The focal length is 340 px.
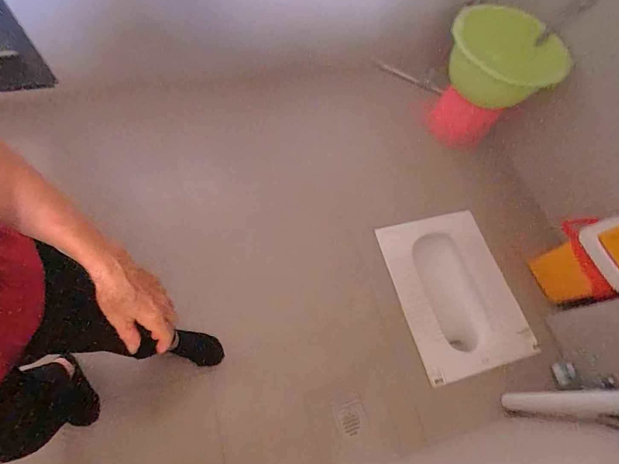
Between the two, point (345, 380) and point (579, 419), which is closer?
point (579, 419)

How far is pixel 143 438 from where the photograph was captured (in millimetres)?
1031

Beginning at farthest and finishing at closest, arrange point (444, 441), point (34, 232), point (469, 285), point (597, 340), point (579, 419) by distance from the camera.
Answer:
point (469, 285), point (597, 340), point (444, 441), point (579, 419), point (34, 232)

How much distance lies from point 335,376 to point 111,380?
2.356ft

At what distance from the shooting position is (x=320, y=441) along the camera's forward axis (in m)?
1.045

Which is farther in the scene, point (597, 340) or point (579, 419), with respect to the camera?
point (597, 340)

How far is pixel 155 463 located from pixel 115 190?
0.848 metres

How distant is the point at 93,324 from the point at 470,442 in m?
1.056

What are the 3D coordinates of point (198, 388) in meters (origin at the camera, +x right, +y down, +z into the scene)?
(-0.358, 0.506, 1.086)

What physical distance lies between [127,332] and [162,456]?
85.2 cm

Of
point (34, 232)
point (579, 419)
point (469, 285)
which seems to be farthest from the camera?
point (469, 285)

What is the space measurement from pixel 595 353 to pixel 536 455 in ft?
1.466

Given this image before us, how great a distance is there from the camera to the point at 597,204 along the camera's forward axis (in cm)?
146.1

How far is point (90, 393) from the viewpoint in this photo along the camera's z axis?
0.945 meters

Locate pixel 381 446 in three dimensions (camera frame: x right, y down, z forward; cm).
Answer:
(22.1, 65.3, 102.2)

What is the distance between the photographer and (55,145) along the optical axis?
1025 millimetres

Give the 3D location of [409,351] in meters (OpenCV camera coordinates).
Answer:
(0.352, 0.418, 1.176)

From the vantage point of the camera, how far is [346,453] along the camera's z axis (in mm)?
1019

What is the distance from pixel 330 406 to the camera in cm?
109.5

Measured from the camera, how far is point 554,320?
48.43 inches

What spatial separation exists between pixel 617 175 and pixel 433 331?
3.470ft

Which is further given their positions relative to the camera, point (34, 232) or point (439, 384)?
point (439, 384)

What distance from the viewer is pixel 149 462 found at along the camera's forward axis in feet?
3.301
